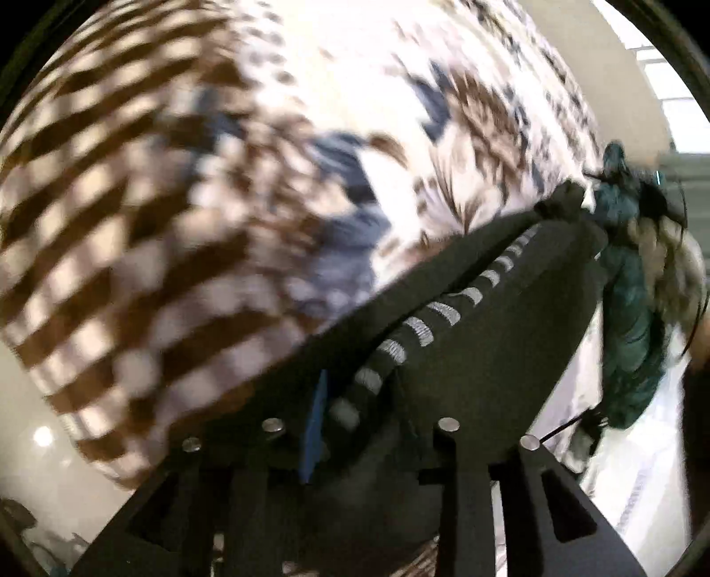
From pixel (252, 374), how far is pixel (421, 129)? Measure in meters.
approx 0.164 m
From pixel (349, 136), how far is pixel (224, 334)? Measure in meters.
approx 0.108 m
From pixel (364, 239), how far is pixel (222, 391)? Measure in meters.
approx 0.091 m
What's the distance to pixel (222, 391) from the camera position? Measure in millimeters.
94 mm.
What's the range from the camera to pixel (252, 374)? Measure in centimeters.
Close to 10.0 cm.
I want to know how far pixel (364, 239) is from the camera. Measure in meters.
Maybe 0.124 m.
